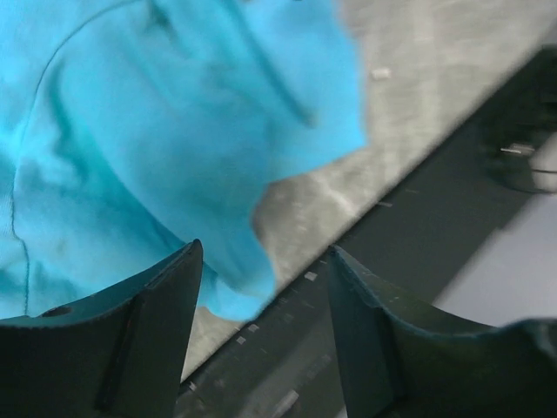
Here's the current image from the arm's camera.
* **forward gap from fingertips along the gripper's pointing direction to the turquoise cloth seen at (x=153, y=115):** 4.4 cm
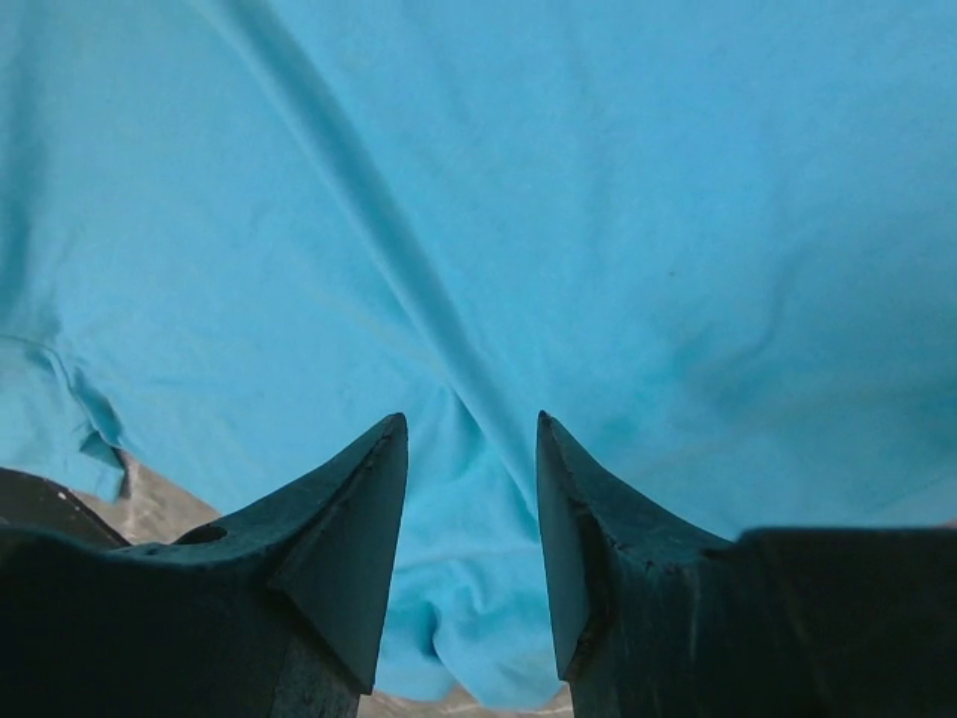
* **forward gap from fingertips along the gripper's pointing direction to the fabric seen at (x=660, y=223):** 9.4 cm
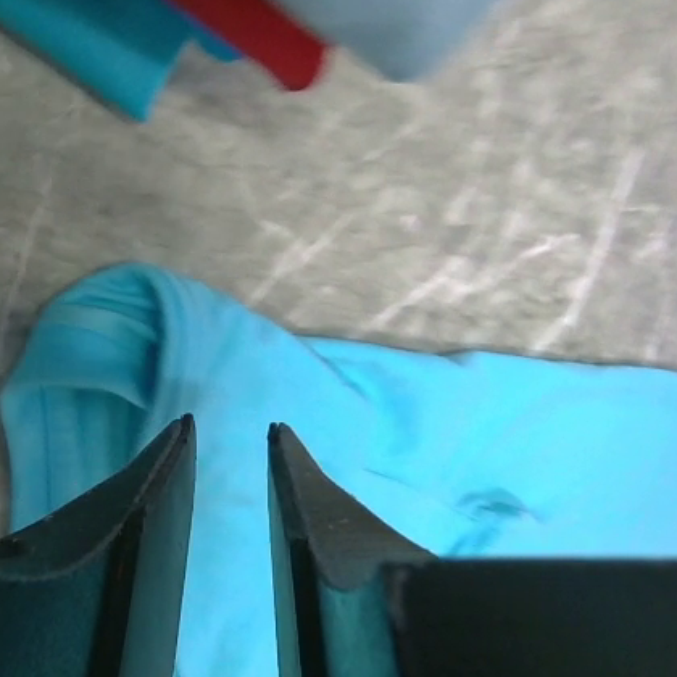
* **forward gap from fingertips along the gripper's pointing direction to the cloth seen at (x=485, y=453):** 9.0 cm
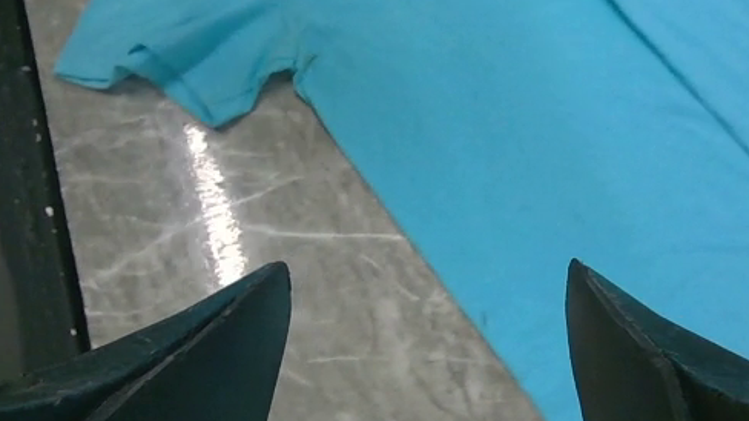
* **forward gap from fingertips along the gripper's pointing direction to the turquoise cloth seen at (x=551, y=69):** 25.8 cm
